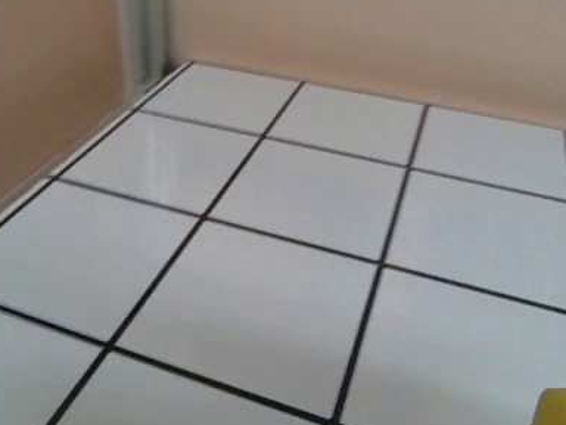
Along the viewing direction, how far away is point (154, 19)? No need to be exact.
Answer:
Point (154, 19) appears at a camera distance of 0.49 m.
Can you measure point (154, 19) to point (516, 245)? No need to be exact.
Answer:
Point (154, 19) and point (516, 245) sit about 0.34 m from each other.
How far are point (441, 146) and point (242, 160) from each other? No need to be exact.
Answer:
Measured in 3D, the distance from point (441, 146) to point (242, 160) is 0.14 m.
